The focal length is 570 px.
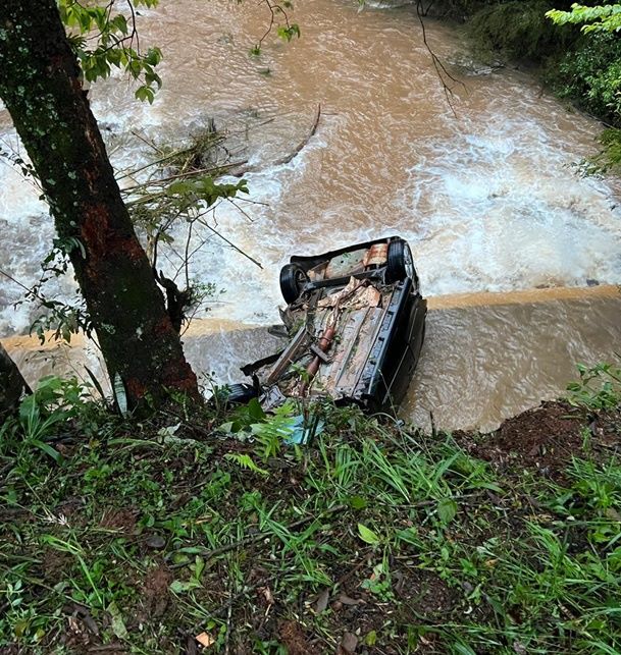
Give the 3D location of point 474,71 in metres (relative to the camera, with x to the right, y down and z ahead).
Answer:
(3.46, -5.39, 12.10)

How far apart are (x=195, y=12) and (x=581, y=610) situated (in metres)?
14.8

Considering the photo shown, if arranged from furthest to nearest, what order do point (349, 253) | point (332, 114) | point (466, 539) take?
point (332, 114)
point (349, 253)
point (466, 539)

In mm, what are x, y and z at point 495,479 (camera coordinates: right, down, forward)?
(960, 790, 2986)

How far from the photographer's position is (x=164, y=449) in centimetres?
302

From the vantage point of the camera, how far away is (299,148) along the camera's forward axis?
33.7ft

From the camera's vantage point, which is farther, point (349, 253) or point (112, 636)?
point (349, 253)

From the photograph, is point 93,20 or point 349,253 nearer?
point 93,20

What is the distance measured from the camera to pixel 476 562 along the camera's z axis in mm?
2506

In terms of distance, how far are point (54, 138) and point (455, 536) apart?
254cm

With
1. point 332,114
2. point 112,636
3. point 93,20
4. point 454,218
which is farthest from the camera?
point 332,114

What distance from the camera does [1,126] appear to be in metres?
10.5

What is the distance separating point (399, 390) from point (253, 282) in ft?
11.1

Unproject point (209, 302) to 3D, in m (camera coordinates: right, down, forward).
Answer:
(-1.43, -0.36, 8.16)

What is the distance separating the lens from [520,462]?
10.9 ft

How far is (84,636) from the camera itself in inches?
86.9

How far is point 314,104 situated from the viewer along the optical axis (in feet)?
36.9

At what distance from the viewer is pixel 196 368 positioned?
7.18 meters

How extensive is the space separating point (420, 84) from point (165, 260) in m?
6.76

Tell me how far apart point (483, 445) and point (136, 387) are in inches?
85.3

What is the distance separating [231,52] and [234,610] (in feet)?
41.4

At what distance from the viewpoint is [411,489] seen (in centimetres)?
286

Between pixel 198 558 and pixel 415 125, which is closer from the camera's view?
pixel 198 558
